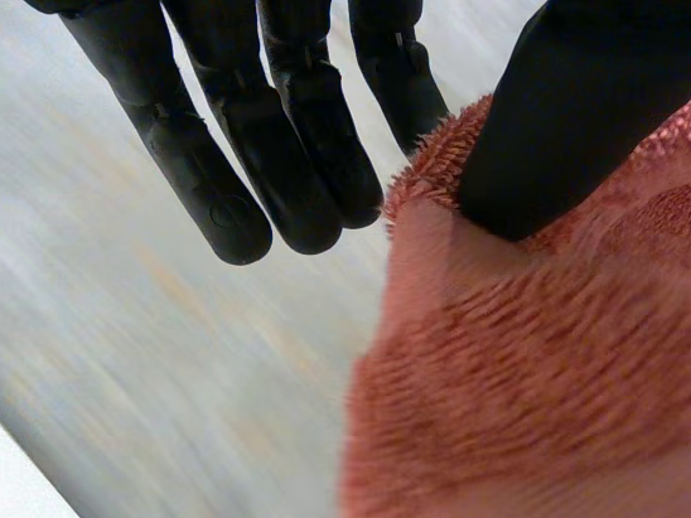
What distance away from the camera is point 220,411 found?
0.53 m

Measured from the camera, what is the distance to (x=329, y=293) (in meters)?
0.53

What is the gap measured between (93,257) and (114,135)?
0.14 metres

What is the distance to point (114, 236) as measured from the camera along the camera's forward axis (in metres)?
0.55

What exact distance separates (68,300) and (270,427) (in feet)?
0.85

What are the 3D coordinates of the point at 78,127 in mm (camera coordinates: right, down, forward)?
(-297, -147, 562)

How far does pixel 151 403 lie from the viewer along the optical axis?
1.762 feet

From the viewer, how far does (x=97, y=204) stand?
555 millimetres

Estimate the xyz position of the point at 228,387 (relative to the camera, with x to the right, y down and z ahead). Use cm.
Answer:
(-12.4, 13.7, 53.3)

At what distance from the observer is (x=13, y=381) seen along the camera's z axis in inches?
21.29

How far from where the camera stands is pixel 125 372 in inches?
21.30

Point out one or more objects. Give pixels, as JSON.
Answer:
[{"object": "towel", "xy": [568, 382]}]

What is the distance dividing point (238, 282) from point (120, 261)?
0.13 metres

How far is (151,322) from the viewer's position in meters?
0.54

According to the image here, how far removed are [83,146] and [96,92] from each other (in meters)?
0.06
